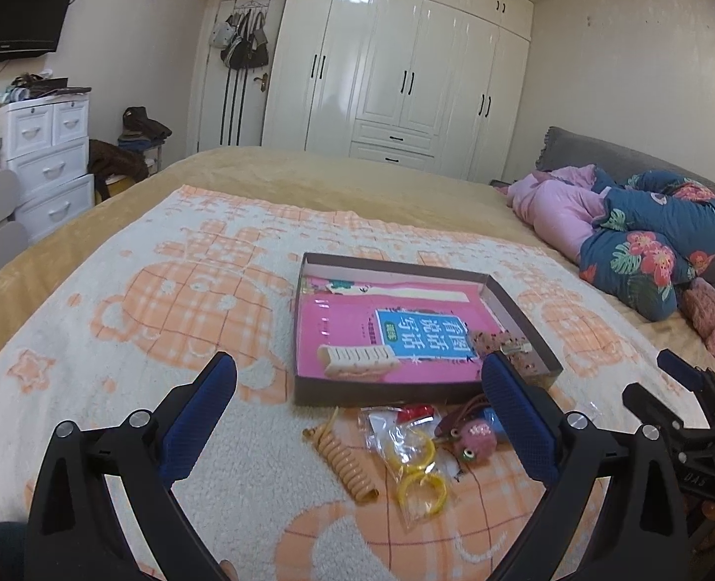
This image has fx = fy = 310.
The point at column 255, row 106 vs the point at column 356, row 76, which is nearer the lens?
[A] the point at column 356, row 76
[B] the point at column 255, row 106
A
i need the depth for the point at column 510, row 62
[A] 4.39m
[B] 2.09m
B
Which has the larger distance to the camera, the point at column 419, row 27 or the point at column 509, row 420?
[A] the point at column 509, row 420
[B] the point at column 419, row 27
B
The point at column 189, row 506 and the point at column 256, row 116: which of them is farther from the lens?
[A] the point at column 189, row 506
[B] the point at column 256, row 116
B
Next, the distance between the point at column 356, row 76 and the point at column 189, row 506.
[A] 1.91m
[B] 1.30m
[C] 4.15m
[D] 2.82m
D
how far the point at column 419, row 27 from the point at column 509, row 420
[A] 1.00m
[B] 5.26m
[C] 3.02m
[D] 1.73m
C
